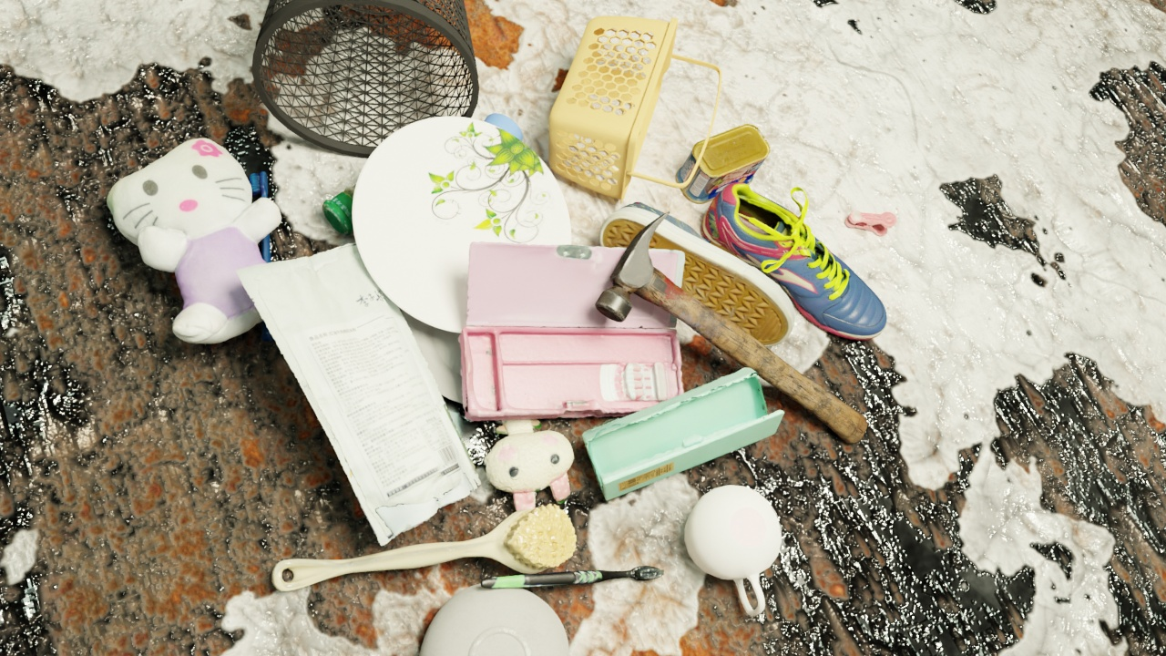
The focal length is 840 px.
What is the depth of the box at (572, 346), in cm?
84.2
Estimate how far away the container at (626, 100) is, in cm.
93.5
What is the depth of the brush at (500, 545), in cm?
75.6
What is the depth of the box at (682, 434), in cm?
80.6
